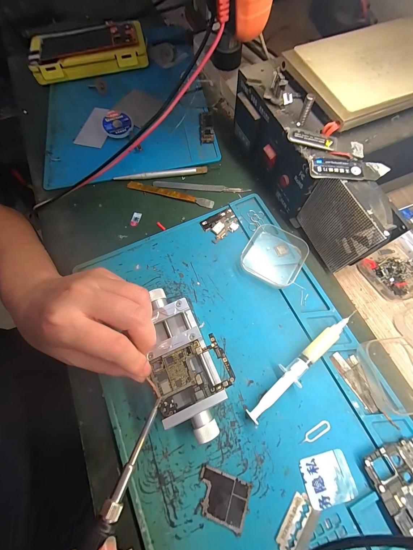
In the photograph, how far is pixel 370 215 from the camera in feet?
0.605

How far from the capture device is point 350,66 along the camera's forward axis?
0.220 m

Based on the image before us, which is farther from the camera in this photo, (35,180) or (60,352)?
(35,180)

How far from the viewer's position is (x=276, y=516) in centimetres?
18.6

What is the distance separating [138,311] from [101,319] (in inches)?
1.08

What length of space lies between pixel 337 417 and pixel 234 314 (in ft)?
0.431

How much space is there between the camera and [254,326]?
24.1cm

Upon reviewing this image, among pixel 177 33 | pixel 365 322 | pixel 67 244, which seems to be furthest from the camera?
pixel 177 33

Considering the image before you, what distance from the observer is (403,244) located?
261 millimetres

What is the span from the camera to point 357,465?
197mm

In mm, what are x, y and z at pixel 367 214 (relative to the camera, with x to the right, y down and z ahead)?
(131, -49, 186)

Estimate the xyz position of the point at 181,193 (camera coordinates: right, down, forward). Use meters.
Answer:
(-0.034, -0.108, 0.301)

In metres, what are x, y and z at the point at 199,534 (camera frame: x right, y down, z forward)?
(-0.006, 0.208, 0.183)

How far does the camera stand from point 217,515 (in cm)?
18.5

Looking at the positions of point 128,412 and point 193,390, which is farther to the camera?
point 128,412

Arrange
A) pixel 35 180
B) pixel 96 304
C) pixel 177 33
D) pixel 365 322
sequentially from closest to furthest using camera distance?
pixel 96 304 → pixel 365 322 → pixel 35 180 → pixel 177 33

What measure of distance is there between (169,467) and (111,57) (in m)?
0.564

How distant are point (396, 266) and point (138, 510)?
33.4 cm

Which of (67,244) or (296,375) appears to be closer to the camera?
(296,375)

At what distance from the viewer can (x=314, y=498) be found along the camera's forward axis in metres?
0.188

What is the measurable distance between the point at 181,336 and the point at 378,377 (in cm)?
18.8

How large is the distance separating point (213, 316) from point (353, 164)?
191 millimetres

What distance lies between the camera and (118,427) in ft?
0.691
